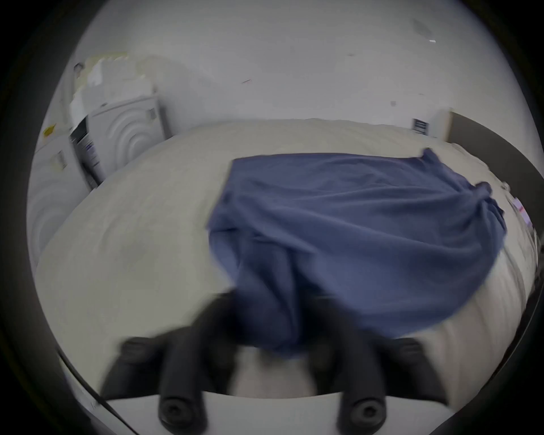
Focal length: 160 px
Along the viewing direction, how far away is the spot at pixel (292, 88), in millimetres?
The depth of the spot at pixel (292, 88) is 760mm.

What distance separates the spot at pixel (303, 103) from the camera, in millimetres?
The spot at pixel (303, 103) sits 816mm from the camera.

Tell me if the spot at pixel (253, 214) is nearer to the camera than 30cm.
yes

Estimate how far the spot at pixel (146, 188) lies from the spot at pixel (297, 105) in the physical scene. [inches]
The estimated distance from the spot at pixel (146, 188) to the spot at pixel (297, 105) is 37.1in.

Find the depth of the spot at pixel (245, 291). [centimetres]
From where the picture was taken, the spot at pixel (245, 291) is about 9.9cm away.

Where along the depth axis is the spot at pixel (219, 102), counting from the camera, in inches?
The distance from the camera to the spot at pixel (219, 102) is 32.8in.

